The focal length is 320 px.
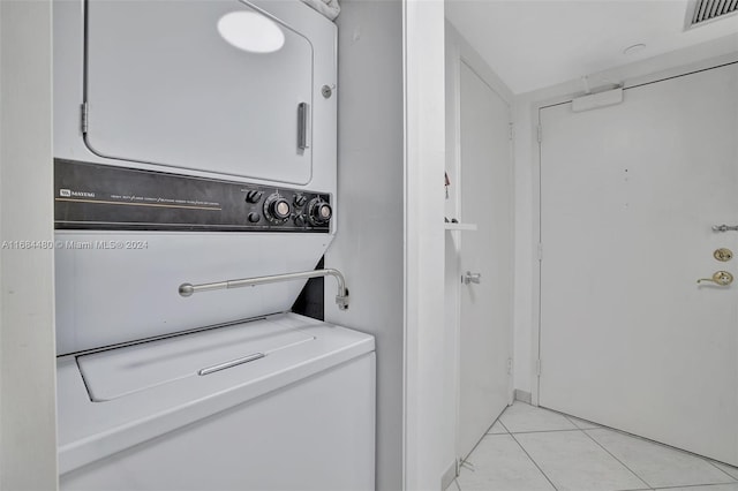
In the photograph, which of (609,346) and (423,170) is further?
(609,346)

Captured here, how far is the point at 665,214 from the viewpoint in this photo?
208cm

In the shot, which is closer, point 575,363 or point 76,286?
point 76,286

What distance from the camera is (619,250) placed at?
2248 mm

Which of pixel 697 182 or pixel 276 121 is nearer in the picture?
pixel 276 121

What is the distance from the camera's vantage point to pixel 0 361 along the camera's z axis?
0.35 m

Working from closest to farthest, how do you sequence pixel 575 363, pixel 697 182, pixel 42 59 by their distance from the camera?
pixel 42 59 < pixel 697 182 < pixel 575 363

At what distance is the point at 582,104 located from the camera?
2338mm

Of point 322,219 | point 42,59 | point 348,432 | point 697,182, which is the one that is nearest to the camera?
point 42,59

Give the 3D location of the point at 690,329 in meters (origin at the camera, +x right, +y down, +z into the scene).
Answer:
(2.04, 0.53, 2.01)

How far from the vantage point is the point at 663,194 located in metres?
2.09

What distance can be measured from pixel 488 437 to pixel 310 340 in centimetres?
186

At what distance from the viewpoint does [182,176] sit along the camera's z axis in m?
0.88

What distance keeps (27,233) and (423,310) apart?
3.22 feet

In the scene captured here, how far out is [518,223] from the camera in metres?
2.68

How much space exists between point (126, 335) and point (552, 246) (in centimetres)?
271

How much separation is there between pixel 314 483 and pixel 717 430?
255 centimetres

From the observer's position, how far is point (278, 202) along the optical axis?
107cm

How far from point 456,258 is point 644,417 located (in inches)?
70.0

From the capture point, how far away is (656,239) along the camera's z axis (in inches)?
83.1

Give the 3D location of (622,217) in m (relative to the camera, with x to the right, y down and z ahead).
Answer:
(1.78, -0.20, 2.23)

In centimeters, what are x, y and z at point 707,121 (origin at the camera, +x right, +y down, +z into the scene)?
(208, -76, 195)

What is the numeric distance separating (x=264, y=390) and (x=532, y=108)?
111 inches
